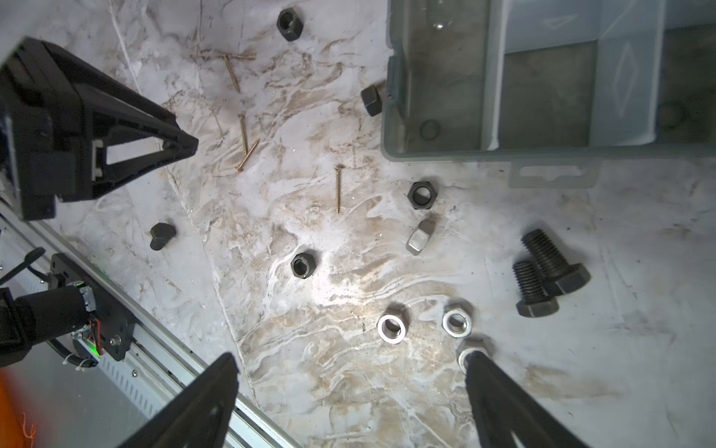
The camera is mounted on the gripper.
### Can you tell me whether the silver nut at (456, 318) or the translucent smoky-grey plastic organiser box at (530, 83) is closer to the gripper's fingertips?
silver nut

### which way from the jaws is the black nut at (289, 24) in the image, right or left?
left

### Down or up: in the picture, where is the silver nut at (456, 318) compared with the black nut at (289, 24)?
down

